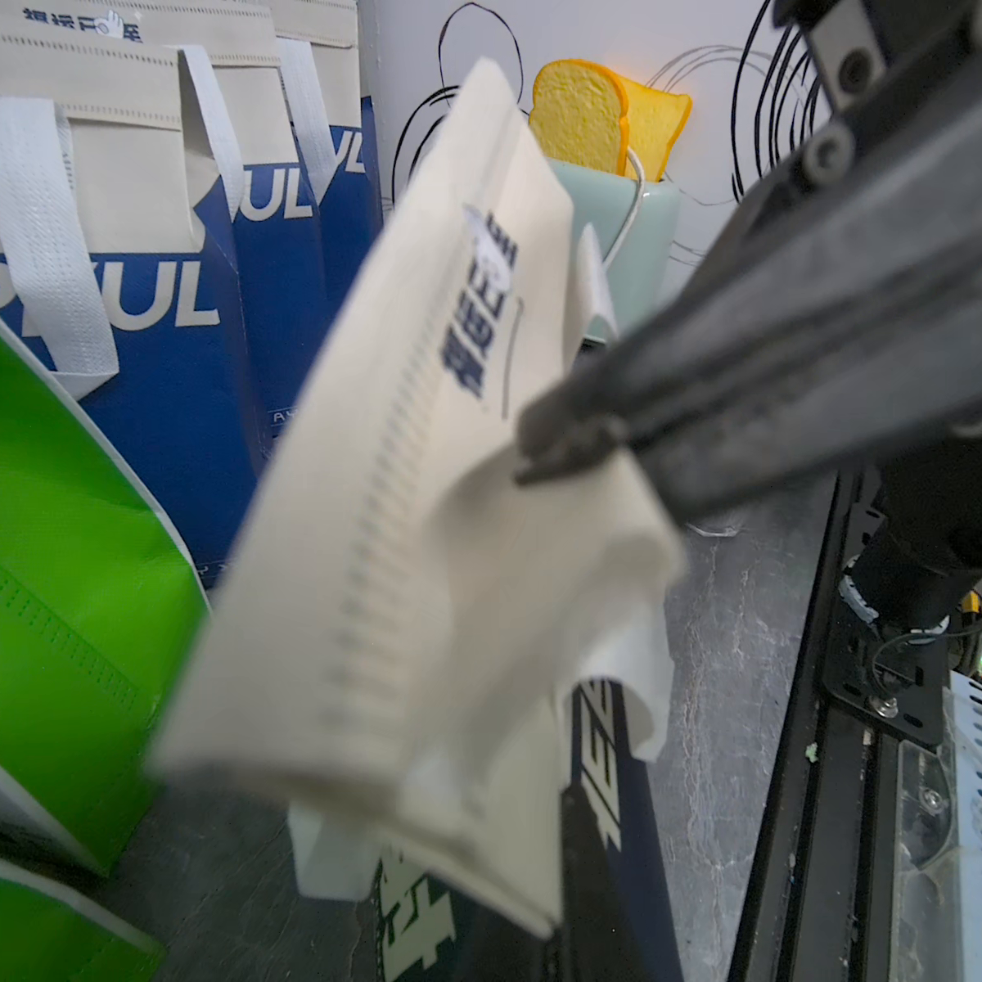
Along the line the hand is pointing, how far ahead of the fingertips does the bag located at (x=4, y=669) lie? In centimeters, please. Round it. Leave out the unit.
7
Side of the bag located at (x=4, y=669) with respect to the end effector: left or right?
left
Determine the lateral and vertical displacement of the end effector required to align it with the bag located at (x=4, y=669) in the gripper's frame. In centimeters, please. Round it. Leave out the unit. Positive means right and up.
[-17, -4]
